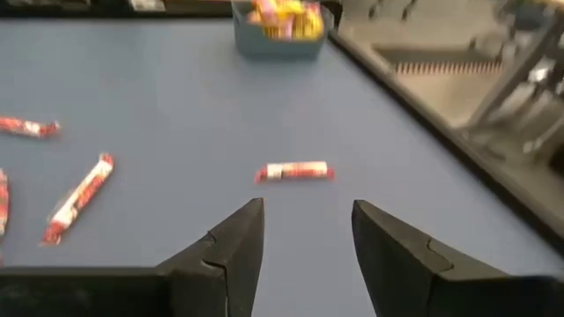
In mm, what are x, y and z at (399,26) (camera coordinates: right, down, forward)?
(1341, -1540, 3296)

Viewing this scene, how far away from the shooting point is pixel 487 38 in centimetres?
339.7

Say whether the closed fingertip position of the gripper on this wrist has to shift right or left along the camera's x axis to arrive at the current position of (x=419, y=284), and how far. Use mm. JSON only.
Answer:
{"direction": "right", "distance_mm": 20}

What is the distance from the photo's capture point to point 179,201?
0.812ft

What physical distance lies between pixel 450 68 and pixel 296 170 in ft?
9.927

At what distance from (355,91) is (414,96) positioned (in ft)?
0.278

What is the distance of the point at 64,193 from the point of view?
0.770 ft

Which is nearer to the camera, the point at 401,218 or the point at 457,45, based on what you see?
the point at 401,218

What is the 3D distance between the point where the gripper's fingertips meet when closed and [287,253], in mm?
135

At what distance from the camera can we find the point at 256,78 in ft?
1.336

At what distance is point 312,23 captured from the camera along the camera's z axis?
45.4cm

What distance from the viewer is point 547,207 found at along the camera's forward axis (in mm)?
295

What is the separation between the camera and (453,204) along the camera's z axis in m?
0.299

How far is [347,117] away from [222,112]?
162 mm

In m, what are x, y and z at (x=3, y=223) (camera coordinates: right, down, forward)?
(-0.203, 0.046, 0.206)

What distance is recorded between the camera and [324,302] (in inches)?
8.22

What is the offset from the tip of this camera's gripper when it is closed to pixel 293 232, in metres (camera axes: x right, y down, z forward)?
(-0.002, 0.044, 0.136)

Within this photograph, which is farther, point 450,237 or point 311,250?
point 450,237

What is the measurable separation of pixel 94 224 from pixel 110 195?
0.093 ft

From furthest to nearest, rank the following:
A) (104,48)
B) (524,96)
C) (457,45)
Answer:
1. (457,45)
2. (524,96)
3. (104,48)

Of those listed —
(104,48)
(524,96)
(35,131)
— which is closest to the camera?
(35,131)

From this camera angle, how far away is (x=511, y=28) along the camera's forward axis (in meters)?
2.982

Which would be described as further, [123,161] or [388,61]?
[388,61]

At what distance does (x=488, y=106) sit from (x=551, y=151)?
45.4 cm

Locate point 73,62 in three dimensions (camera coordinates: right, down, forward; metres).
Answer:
(-0.270, -0.125, 0.363)

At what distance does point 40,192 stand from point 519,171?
7.370 feet

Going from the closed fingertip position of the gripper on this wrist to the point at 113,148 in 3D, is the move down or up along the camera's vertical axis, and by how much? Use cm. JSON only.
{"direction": "up", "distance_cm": 2.9}
